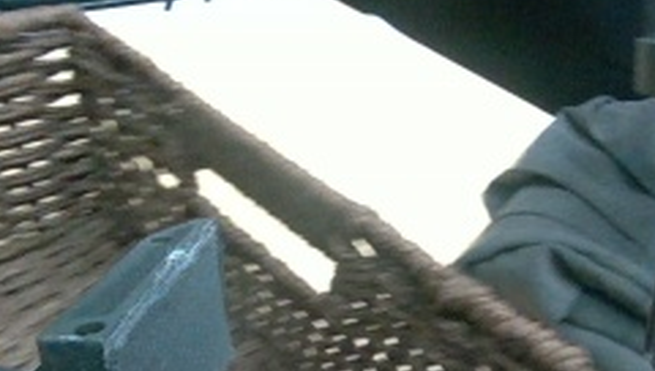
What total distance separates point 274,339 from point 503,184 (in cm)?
19.2

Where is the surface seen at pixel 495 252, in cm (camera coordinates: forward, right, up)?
(28.2, 8.2, -3.3)

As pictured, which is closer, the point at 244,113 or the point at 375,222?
the point at 375,222

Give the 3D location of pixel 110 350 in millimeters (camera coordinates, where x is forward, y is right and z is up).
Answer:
(68, -24, -19)

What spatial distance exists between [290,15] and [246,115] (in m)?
0.186

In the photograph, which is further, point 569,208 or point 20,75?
point 569,208

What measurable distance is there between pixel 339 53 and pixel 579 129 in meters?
0.227

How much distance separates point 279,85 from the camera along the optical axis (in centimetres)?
48.2

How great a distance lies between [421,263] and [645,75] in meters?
0.138

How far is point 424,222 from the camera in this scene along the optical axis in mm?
371

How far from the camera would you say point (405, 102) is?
19.09 inches

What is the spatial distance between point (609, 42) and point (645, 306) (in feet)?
3.589

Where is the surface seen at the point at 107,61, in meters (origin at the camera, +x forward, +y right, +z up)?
(0.264, -0.091, 0.051)

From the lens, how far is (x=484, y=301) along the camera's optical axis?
16.7cm

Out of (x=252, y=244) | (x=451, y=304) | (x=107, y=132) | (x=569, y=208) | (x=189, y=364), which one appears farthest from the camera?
(x=569, y=208)

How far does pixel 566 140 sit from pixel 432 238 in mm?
121

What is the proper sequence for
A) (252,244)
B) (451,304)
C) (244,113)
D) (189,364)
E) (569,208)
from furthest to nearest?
(244,113)
(569,208)
(252,244)
(451,304)
(189,364)

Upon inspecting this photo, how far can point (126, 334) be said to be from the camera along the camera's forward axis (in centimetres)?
7.1

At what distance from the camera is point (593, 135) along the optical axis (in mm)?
391

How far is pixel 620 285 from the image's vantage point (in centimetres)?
25.6

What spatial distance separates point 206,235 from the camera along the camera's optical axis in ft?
0.316

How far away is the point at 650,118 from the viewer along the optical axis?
38.2 centimetres

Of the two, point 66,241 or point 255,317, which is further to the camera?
point 66,241
